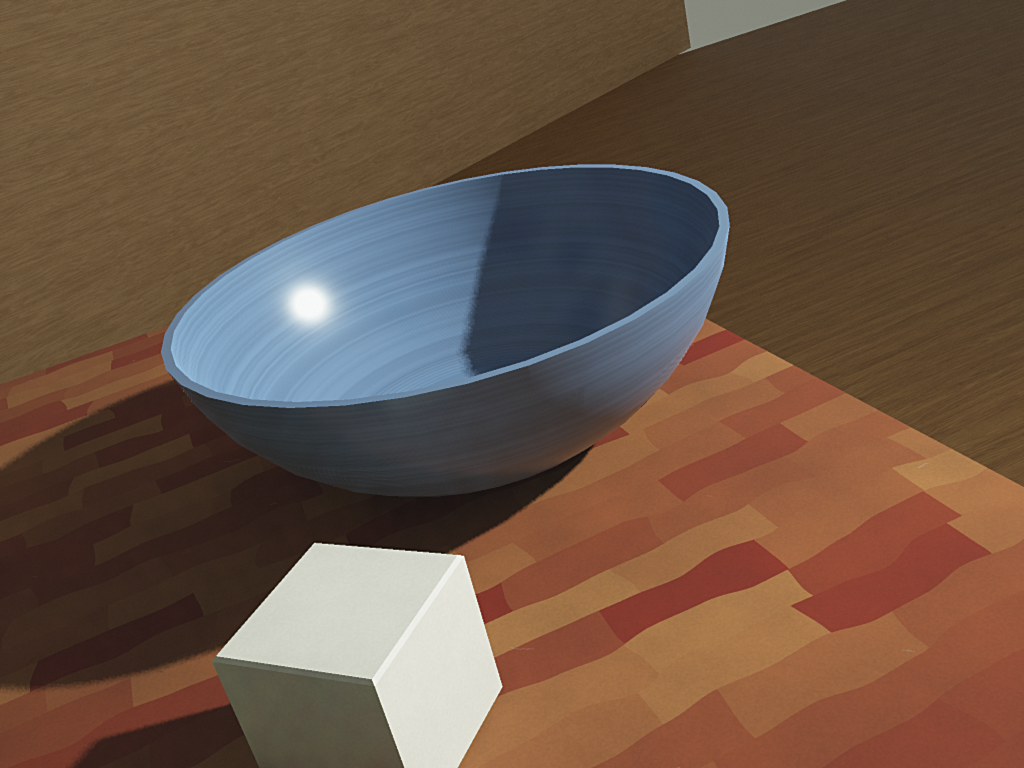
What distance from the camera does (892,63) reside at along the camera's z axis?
4192 millimetres

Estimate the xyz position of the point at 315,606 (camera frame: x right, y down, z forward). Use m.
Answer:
(-0.042, 0.048, 0.232)

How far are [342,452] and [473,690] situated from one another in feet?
0.246

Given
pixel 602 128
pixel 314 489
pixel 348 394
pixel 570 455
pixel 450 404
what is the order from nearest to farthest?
pixel 450 404
pixel 570 455
pixel 314 489
pixel 348 394
pixel 602 128

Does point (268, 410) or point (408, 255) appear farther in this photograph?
point (408, 255)

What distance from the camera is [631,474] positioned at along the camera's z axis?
325mm

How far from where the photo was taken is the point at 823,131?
3.625m

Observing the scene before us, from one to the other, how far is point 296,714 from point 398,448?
0.258 ft

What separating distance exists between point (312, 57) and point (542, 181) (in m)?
3.402

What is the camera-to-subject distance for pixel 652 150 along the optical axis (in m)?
3.866

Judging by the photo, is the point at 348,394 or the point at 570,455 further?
the point at 348,394

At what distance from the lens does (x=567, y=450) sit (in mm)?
305

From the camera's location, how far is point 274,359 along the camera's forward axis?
387 millimetres

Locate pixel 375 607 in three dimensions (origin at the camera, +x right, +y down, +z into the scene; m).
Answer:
(-0.029, 0.047, 0.227)

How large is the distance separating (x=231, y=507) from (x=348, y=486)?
0.233ft

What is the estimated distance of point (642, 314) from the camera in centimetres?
27.8

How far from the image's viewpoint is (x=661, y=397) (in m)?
0.363
